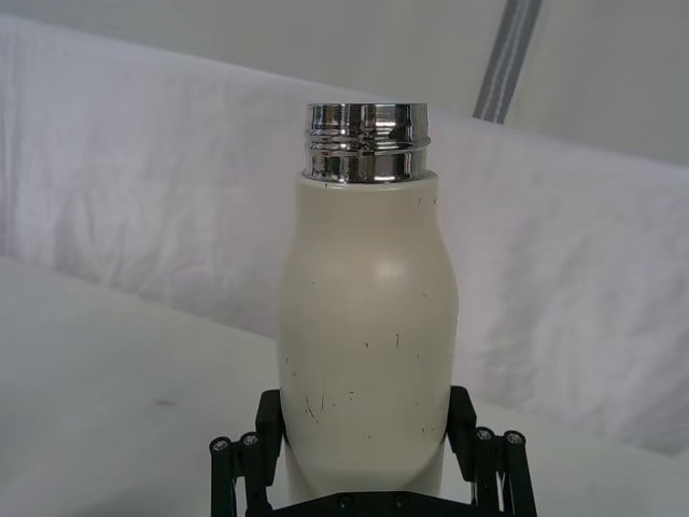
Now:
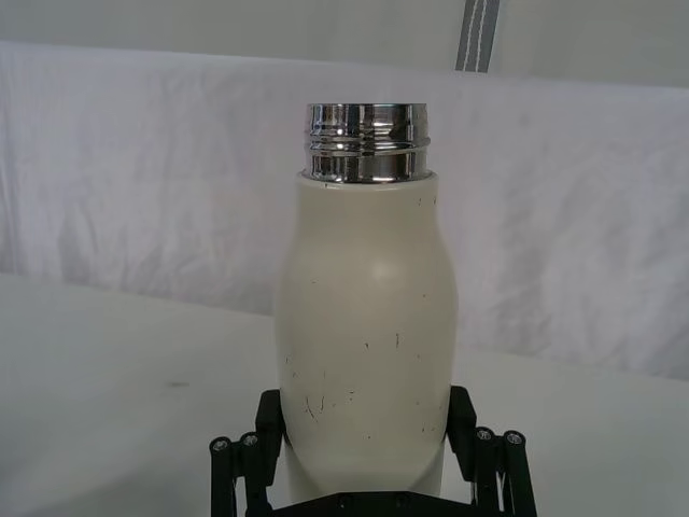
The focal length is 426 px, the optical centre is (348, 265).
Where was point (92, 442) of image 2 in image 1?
[71, 461]
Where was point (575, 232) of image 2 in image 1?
[573, 291]
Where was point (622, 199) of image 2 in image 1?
[623, 267]
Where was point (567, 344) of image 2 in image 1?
[551, 398]
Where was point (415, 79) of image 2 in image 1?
[437, 121]
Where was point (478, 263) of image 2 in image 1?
[475, 308]
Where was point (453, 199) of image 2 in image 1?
[459, 243]
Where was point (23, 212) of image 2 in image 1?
[22, 194]
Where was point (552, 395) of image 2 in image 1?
[533, 455]
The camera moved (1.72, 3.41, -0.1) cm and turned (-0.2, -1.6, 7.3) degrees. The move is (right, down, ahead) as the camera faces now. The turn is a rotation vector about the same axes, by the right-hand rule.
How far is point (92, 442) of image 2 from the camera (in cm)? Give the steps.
Same point in image 1: (71, 461)
Lens distortion: small
With the camera's turn undone = (71, 461) rotated by (0.2, 1.6, -7.3) degrees = (114, 488)
Shift in y = 488 - 442 = 46 px
Pixels from centre = 488 - 265 = 223 px
Depth = (focal length * move down - pixels from centre * move ahead) / shift = (426 * 3.41 - 223 * (-0.1)) / 46 = (1452.66 - (-22.3)) / 46 = 1474.96 / 46 = 32.1 cm
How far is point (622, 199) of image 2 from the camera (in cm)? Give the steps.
Same point in image 1: (623, 267)
Lens distortion: small
With the camera's turn undone = (623, 267) rotated by (0.2, 1.6, -7.3) degrees = (638, 229)
Shift in y = 229 - 199 = 30 px
Pixels from centre = 229 - 265 = -36 px
Depth = (focal length * move down - pixels from centre * move ahead) / shift = (426 * 3.41 - (-36) * (-0.1)) / 30 = (1452.66 - 3.6) / 30 = 1449.06 / 30 = 48.3 cm
